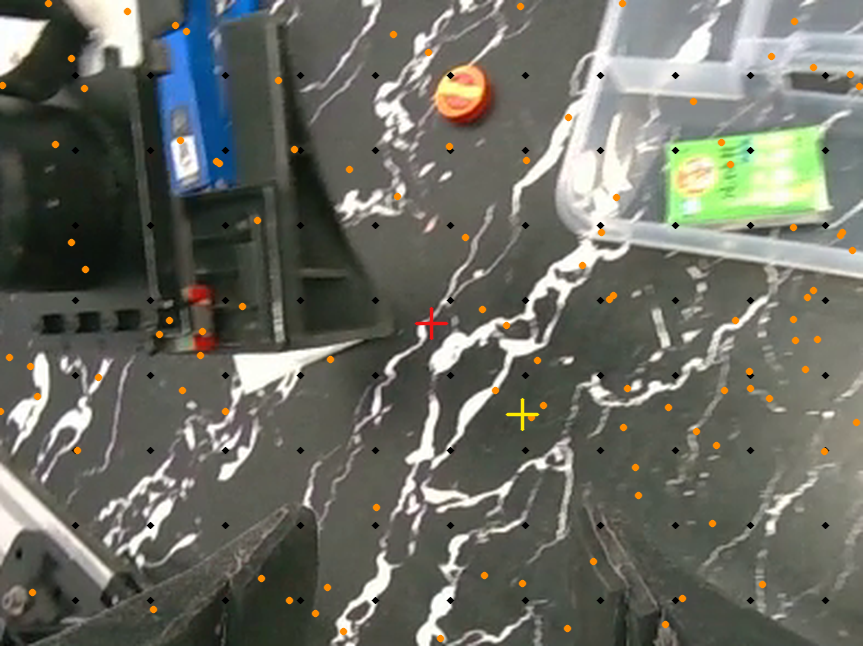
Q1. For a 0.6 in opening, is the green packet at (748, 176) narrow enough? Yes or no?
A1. No.

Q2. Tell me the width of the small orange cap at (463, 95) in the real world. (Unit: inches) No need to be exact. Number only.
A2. 1

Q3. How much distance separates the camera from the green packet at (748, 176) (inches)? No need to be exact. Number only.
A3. 13

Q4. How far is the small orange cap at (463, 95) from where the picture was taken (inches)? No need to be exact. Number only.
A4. 16

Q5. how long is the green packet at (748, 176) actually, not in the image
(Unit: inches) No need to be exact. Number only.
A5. 2

